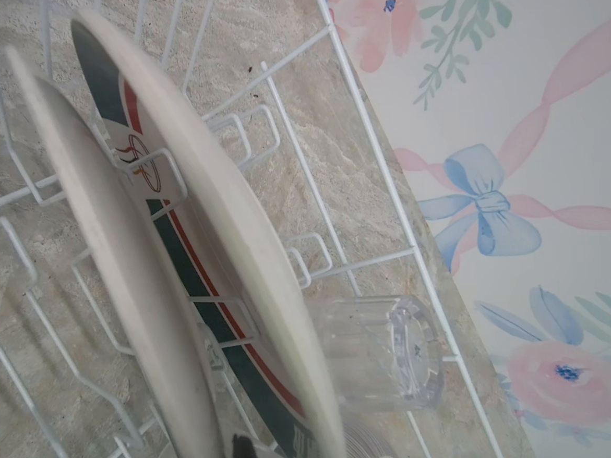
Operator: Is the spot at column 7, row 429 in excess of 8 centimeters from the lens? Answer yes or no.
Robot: yes
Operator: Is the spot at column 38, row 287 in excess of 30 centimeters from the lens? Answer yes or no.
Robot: no
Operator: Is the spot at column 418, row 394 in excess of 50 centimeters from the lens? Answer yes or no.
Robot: no
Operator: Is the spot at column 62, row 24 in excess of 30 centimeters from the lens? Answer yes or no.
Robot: no
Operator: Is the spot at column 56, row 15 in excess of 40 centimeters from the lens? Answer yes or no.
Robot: no
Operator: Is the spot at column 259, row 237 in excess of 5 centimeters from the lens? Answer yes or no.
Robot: yes
